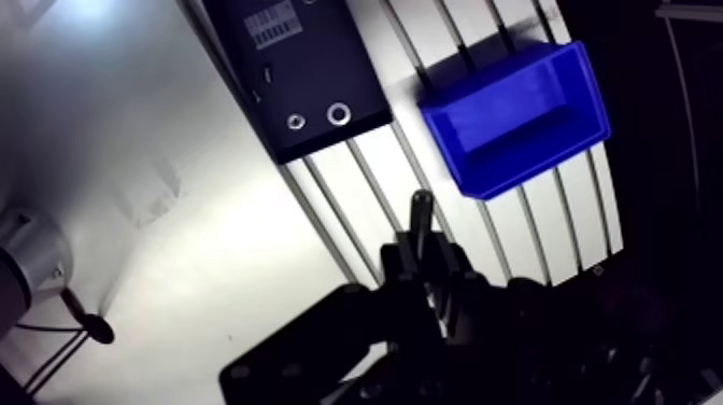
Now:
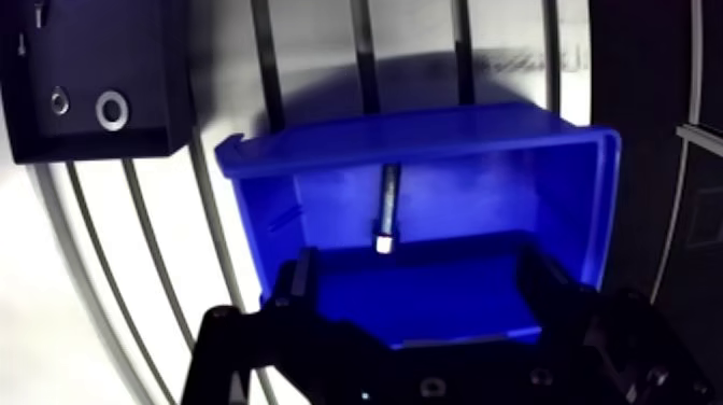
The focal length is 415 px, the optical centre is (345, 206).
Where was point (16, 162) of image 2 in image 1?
[279, 164]
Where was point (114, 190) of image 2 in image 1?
[344, 162]
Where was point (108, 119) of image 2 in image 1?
[337, 119]
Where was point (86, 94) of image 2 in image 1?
[317, 110]
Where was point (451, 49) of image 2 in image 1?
[497, 30]
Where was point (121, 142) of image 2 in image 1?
[353, 128]
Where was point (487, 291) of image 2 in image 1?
[558, 134]
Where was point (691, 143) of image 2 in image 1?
[671, 19]
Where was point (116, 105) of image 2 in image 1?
[341, 109]
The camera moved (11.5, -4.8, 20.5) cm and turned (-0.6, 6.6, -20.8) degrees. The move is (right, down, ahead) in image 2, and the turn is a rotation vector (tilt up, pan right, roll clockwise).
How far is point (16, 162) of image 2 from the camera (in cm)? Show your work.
Same point in image 1: (279, 164)
Lens distortion: too large to triangulate
Depth by eye ≈ 19.6 cm
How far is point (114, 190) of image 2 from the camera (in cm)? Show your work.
Same point in image 1: (344, 162)
Lens distortion: too large to triangulate
Depth by eye ≈ 23.6 cm
